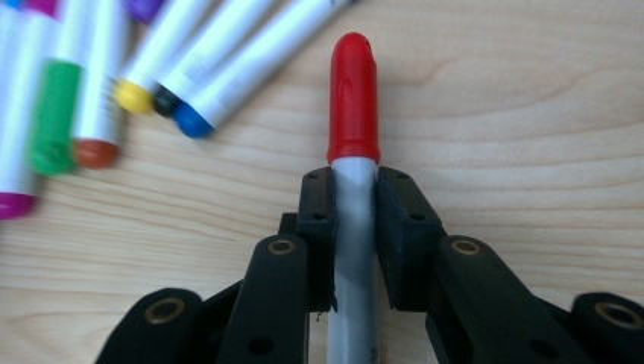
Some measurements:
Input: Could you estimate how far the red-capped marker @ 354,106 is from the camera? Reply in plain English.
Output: The red-capped marker @ 354,106 has a depth from the camera of 9.8 cm.
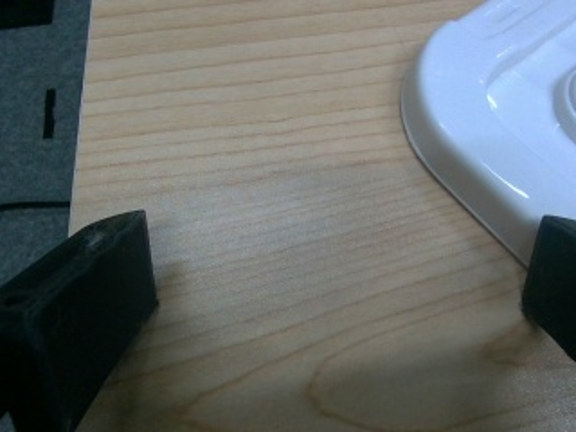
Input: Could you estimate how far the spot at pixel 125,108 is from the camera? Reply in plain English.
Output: The spot at pixel 125,108 has a depth from the camera of 12.7 cm.
